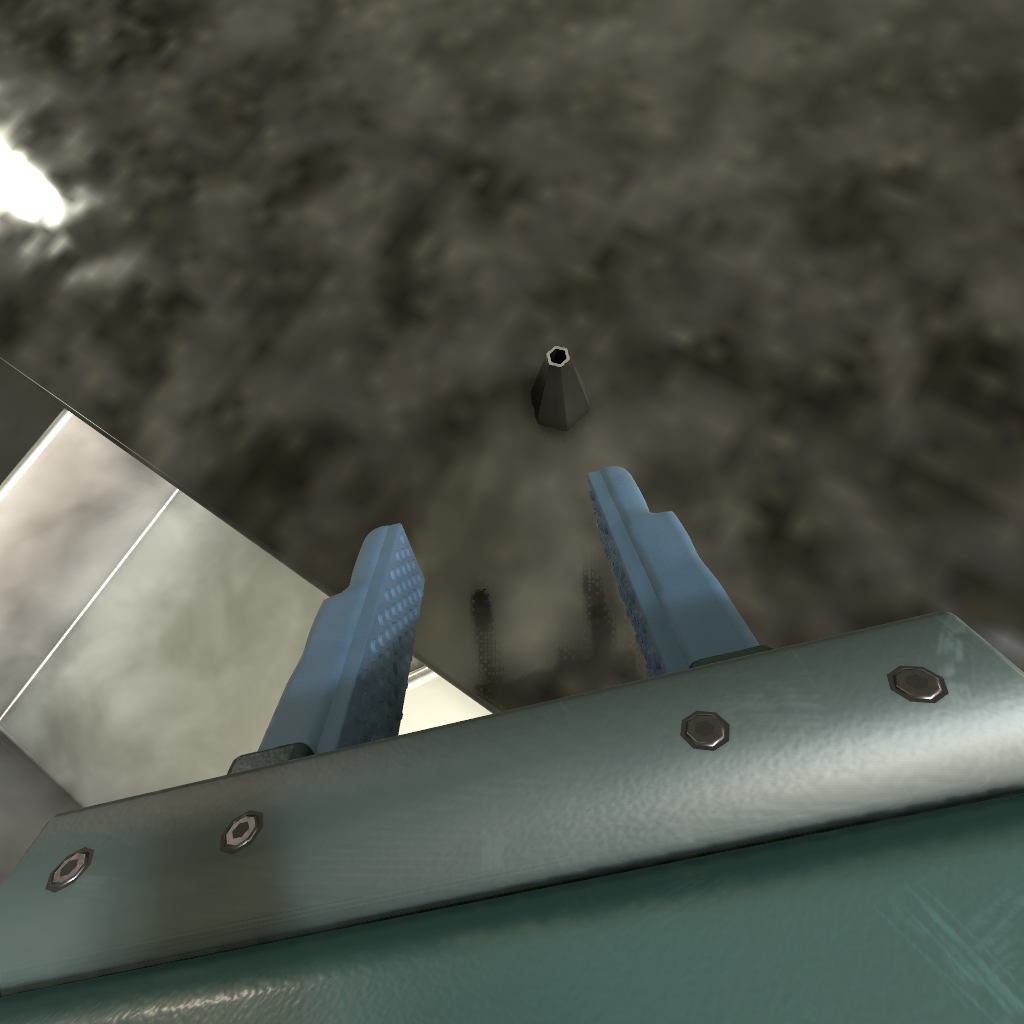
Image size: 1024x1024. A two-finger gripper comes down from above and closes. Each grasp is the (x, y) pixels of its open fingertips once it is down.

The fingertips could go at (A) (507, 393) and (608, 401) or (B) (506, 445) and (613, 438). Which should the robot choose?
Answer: A

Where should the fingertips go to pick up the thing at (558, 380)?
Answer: [[505, 405], [610, 398]]

